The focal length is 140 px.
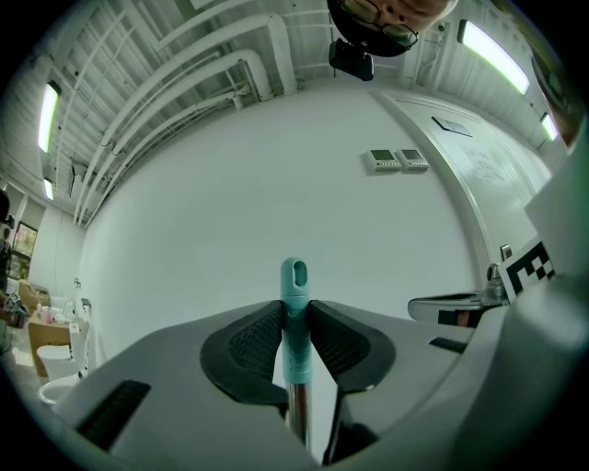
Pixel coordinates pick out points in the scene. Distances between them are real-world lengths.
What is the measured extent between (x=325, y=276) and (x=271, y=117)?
2.538ft

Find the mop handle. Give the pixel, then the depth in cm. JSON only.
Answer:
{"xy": [293, 275], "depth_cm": 10.4}

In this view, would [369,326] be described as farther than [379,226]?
No

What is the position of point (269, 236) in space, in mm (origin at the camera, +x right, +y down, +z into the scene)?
(-67, 6, 348)

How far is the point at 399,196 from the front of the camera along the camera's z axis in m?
0.319

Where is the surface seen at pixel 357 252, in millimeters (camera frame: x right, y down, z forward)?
(139, 40, 295)

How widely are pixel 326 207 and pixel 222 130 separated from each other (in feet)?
2.626

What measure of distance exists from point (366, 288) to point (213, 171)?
2.179 ft

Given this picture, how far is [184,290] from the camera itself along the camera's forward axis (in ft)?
1.120

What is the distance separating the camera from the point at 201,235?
0.395 m

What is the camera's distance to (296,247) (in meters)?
0.324

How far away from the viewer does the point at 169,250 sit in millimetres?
407

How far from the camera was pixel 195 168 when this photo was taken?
21.54 inches

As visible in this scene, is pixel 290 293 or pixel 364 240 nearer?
pixel 290 293

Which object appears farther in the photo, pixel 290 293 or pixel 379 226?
pixel 379 226

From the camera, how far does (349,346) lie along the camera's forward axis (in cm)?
6.3

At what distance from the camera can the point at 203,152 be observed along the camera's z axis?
588 millimetres

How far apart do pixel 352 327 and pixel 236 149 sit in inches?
27.06

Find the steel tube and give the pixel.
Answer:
(297, 419)
